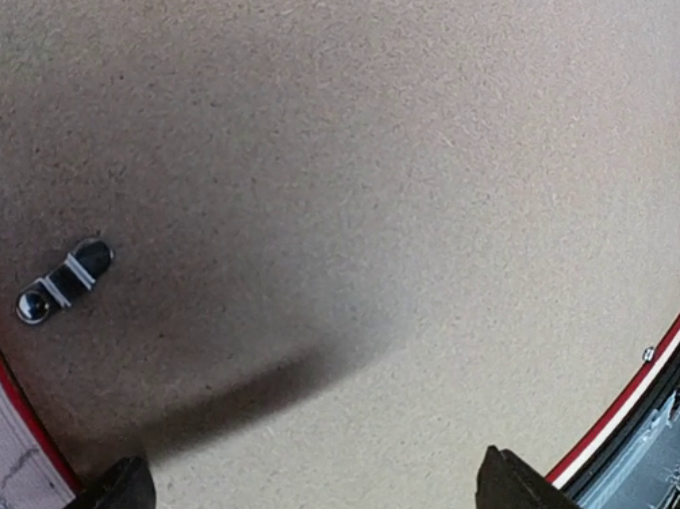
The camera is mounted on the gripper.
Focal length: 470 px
How far forward is the small metal clip at 54,290, measured from the fingertips along where the gripper points? Give it in inches. Digits only. 0.3
Where does the small metal clip at 54,290 sit laterally compared with the fingertips? Give it in inches. left by 2.0
Work out whether, in its camera frame, the gripper shifts up or down to point straight at the small metal clip at 54,290. up
